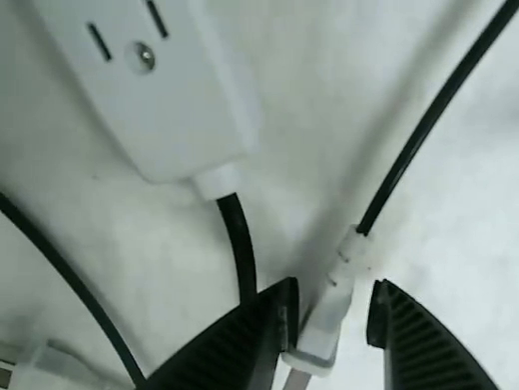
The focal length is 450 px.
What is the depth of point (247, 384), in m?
0.093
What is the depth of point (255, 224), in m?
0.124
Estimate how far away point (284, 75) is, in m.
0.105
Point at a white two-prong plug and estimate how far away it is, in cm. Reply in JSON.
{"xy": [321, 325], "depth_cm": 12.3}
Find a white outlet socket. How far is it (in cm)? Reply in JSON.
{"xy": [160, 80], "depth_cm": 8.7}
